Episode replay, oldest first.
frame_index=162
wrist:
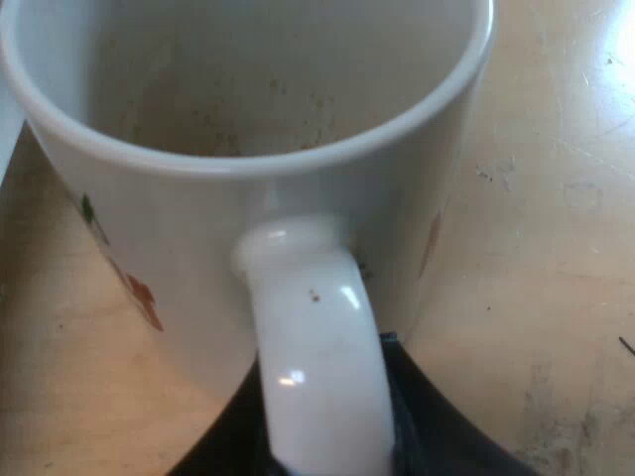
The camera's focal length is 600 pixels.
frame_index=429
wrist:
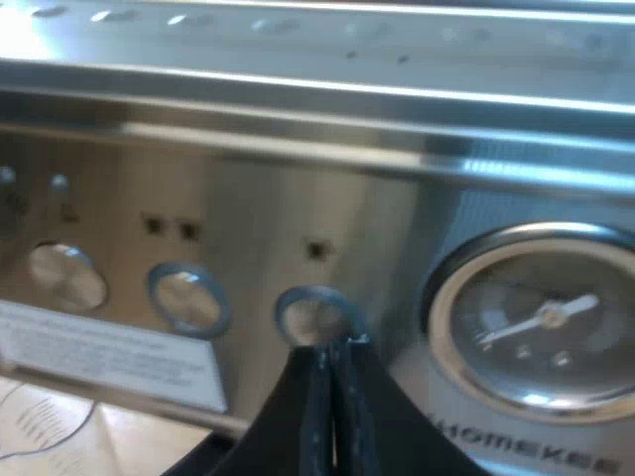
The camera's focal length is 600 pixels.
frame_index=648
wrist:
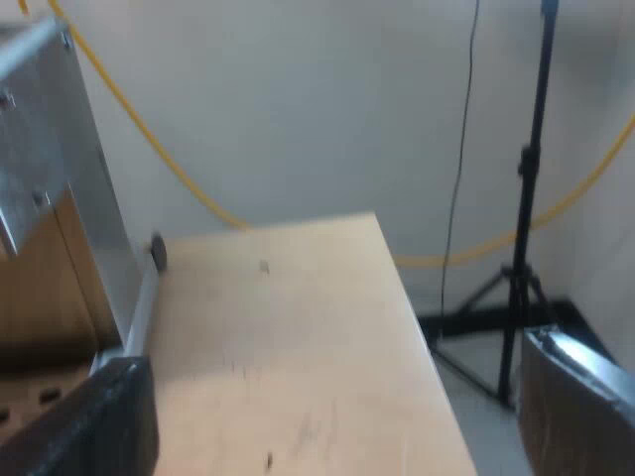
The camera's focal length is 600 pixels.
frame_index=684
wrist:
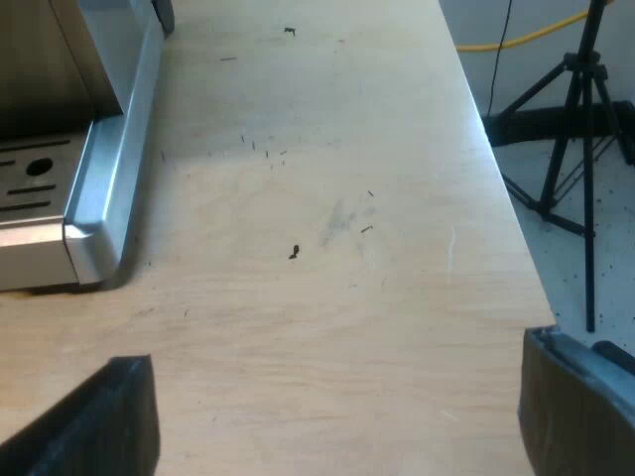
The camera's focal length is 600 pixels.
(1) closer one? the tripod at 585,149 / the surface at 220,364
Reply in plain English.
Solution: The surface at 220,364, it seems.
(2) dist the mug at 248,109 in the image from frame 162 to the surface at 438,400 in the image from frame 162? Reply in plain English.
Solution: 10.5 cm or so.
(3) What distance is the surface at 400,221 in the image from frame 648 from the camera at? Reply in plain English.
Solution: About 141.4 cm.
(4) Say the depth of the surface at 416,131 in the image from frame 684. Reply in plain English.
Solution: Somewhere near 50.9 cm.
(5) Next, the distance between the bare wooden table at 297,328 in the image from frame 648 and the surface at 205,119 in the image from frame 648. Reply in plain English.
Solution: It's about 67.1 cm.
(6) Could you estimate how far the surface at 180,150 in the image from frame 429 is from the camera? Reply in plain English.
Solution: I'd estimate 10.9 cm.
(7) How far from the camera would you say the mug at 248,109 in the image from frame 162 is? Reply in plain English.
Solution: 16.2 cm or so.
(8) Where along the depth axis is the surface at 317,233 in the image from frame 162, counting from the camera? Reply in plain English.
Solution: About 9.2 cm.
